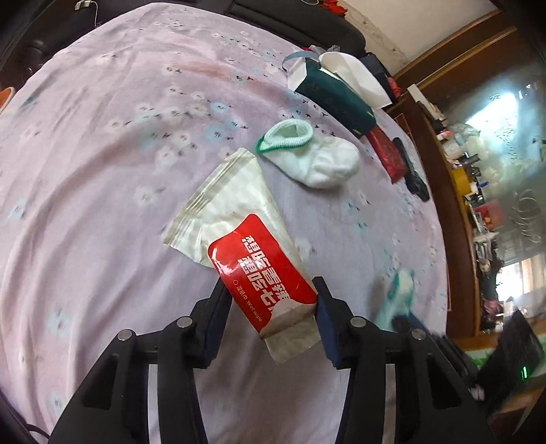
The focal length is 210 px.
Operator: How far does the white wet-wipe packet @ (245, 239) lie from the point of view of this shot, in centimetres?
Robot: 10.6 centimetres
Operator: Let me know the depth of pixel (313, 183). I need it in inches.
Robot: 8.0 inches
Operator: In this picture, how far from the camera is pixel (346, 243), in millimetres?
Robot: 228 millimetres
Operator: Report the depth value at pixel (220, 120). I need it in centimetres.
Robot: 19.0 centimetres
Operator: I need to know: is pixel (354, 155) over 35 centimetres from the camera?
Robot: No
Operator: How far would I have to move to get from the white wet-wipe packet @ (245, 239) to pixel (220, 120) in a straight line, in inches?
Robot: 5.8 inches
